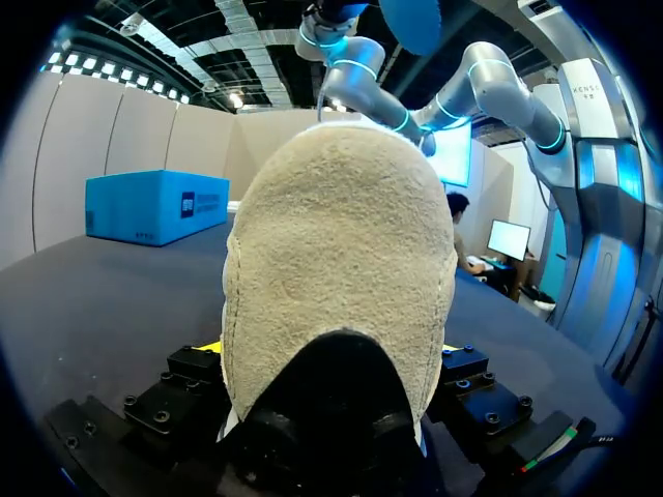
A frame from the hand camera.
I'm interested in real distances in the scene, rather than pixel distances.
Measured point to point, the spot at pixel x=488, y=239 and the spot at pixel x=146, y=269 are 2.95 m apart.
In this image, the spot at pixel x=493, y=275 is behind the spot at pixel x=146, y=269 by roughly 1.48 m.
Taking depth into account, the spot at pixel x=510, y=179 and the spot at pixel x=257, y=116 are 3.37 m apart.
